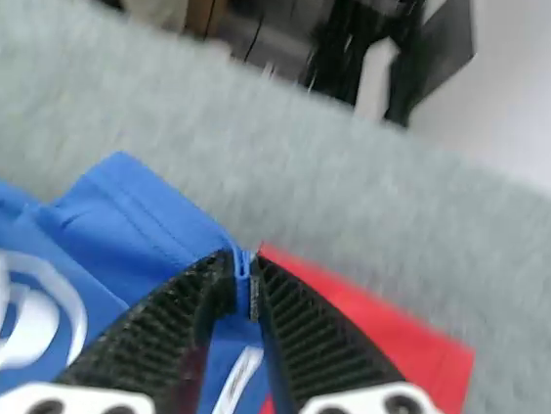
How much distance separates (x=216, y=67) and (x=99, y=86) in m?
0.092

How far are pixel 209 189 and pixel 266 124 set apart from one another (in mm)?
73

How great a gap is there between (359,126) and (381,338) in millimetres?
175

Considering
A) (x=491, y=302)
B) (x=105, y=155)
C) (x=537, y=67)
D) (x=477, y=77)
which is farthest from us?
(x=477, y=77)

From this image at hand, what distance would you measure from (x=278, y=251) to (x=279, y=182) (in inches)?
2.11

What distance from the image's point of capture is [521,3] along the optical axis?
77.1 centimetres

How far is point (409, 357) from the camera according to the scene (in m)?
0.290

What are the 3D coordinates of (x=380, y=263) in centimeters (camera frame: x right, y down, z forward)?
(8.0, 4.3, 34.4)

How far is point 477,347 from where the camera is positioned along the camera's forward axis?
0.346m

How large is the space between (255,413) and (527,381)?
229mm

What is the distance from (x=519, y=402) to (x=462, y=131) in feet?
1.772

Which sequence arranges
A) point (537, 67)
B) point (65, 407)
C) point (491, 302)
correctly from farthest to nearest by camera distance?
1. point (537, 67)
2. point (491, 302)
3. point (65, 407)

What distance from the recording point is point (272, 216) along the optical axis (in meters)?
0.332

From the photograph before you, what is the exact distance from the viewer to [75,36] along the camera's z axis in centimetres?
33.6

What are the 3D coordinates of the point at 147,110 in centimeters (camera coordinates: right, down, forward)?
(-9.7, -7.3, 33.2)

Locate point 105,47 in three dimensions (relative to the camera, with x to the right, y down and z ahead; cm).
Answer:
(-13.2, -12.4, 34.0)

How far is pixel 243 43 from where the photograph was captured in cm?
117.2

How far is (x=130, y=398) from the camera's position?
74mm

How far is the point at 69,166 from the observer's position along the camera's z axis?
1.002 ft

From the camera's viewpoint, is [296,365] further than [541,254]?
No

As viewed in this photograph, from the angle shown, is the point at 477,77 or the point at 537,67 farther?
the point at 477,77

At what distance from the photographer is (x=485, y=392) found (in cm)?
33.9

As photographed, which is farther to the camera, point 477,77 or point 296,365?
point 477,77
